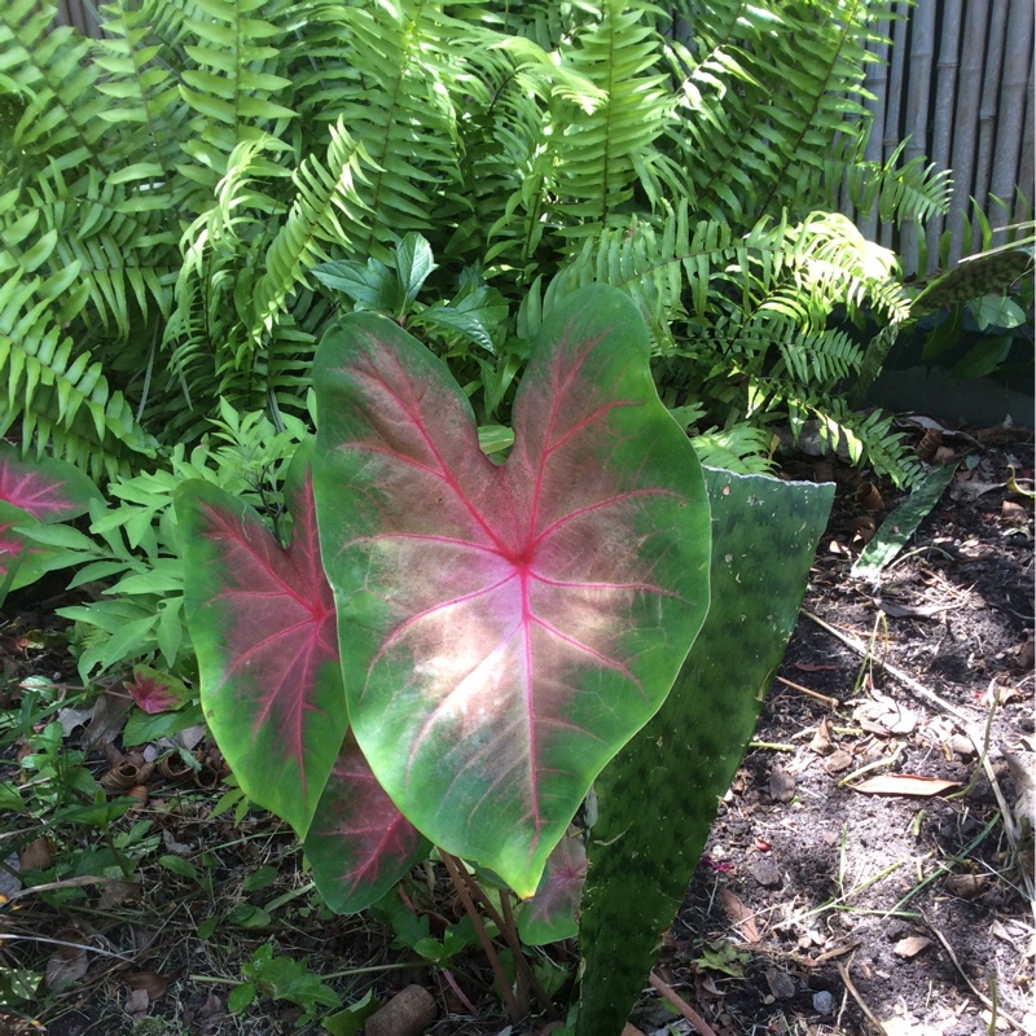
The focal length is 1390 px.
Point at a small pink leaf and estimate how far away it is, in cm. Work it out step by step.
Position in the image: (266, 642)
Opposite edges: (238, 499), (301, 833)
Size in the image = √((301 - 238)² + (833 - 499)²) = 340 px
True size ≈ 16.4 cm
Distance from the camera = focal length · true size / size in the image = 1390 · 16.4 / 340 = 67.0 cm
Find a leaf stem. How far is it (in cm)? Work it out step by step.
Position in the image: (482, 935)
Opposite edges: (440, 848), (519, 1021)
Size in the image = √((519 - 440)² + (1021 - 848)²) = 190 px
True size ≈ 10.5 cm
Distance from the camera = focal length · true size / size in the image = 1390 · 10.5 / 190 = 76.8 cm
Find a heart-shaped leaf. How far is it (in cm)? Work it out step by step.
Position in the image: (505, 571)
Opposite edges: (505, 877), (573, 297)
Size in the image = √((573 - 505)² + (877 - 297)²) = 584 px
True size ≈ 25.8 cm
Distance from the camera = focal length · true size / size in the image = 1390 · 25.8 / 584 = 61.4 cm
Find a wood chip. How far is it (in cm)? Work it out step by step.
Position in the image: (904, 785)
Opposite edges: (851, 785), (960, 784)
Size in the image = √((960 - 851)² + (785 - 784)²) = 109 px
True size ≈ 7.8 cm
Distance from the camera = focal length · true size / size in the image = 1390 · 7.8 / 109 = 99.5 cm
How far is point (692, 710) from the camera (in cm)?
67.3
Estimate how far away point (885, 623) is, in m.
1.157
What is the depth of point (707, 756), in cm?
66.7
